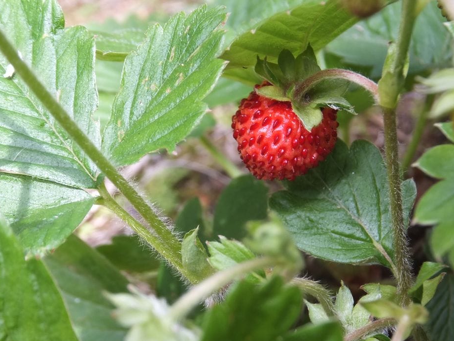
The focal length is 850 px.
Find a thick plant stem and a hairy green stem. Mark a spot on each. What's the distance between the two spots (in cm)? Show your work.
Thick plant stem: at (397, 206), depth: about 11.5 cm
Hairy green stem: at (216, 284), depth: about 8.9 cm
Difference in the image plane: about 2.4 cm
Depth difference = 11.5 - 8.9 = 2.6 cm
Straight-line distance = sqrt(difference in the image plane^2 + depth difference^2) = sqrt(2.4^2 + 2.6^2) = 3.5 cm
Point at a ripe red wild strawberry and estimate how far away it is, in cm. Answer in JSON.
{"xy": [280, 138], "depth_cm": 12.3}
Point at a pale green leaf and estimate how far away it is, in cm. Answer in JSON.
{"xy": [165, 85], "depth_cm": 12.6}
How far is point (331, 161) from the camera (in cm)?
13.1
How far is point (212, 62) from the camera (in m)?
0.121
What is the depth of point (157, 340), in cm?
8.7
